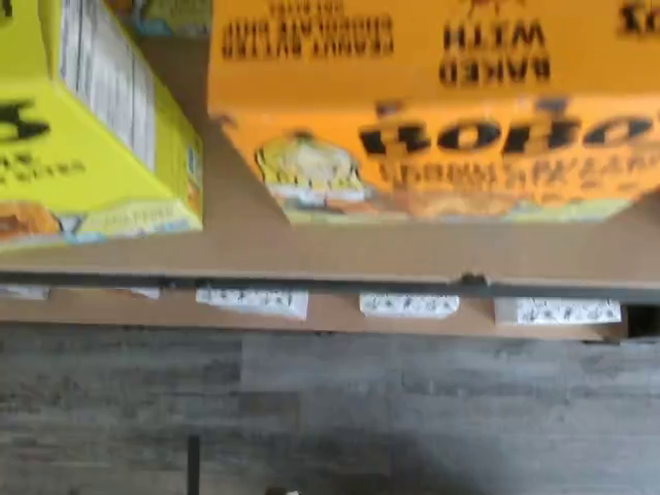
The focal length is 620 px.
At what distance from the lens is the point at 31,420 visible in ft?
3.455

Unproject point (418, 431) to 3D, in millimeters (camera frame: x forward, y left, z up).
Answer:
(994, -126, -275)

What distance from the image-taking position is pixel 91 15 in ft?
0.671

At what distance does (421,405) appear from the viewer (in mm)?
999

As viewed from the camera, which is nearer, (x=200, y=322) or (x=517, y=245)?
(x=517, y=245)

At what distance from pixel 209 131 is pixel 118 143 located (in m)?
0.113

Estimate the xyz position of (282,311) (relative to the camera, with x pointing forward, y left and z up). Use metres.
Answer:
(0.866, 0.079, -0.074)

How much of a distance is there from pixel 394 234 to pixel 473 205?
0.056 meters

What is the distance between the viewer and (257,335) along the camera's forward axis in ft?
3.423

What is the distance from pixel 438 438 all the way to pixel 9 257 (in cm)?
79.2

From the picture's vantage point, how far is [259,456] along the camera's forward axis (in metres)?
1.011

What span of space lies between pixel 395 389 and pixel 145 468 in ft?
1.406

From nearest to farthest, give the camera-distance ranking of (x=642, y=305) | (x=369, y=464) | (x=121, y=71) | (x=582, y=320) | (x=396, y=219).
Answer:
(x=121, y=71) → (x=396, y=219) → (x=582, y=320) → (x=642, y=305) → (x=369, y=464)

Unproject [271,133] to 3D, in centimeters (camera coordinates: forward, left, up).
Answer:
(18.5, 2.0, 3.7)

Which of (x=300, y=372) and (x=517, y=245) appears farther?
(x=300, y=372)

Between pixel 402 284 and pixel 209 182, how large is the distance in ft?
0.378

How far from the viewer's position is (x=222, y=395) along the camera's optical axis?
1.032m

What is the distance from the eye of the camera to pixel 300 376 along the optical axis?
3.363ft

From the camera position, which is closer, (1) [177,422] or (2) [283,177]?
(2) [283,177]

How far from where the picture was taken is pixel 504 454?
0.978 metres

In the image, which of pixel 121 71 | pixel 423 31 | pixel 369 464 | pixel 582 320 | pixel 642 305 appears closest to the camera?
pixel 423 31

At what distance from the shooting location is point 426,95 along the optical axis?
6.56 inches

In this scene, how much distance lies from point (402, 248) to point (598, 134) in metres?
0.136
